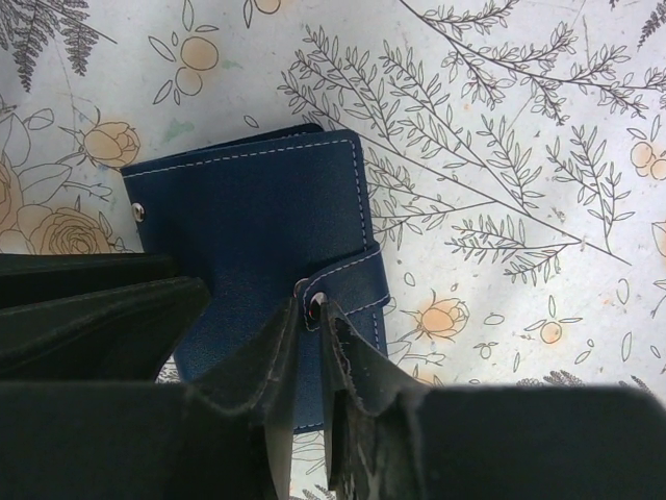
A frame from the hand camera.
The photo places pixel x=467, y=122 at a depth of 0.168 m.
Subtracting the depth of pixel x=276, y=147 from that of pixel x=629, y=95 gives 0.027 m.
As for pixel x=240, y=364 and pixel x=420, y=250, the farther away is pixel x=420, y=250.
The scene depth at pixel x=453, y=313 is 0.182 m.
